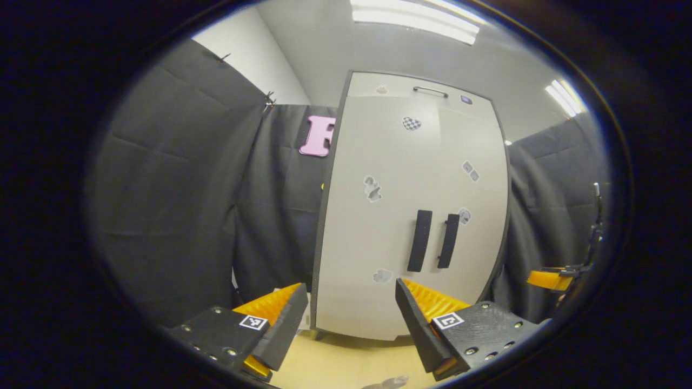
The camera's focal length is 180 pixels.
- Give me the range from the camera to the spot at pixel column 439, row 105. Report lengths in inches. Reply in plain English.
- Seen from the camera, the spot at pixel column 439, row 105 lies at a depth of 14.3 in.
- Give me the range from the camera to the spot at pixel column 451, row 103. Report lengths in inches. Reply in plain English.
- Seen from the camera, the spot at pixel column 451, row 103 lies at a depth of 14.2 in.
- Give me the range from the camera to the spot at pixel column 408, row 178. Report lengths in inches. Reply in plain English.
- Seen from the camera, the spot at pixel column 408, row 178 lies at a depth of 13.7 in.
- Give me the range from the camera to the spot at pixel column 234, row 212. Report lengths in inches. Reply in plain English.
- Seen from the camera, the spot at pixel column 234, row 212 lies at a depth of 33.5 in.
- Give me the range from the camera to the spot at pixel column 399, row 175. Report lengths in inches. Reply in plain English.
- Seen from the camera, the spot at pixel column 399, row 175 lies at a depth of 13.9 in.
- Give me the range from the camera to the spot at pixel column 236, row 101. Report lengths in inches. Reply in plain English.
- Seen from the camera, the spot at pixel column 236, row 101 lies at a depth of 28.8 in.
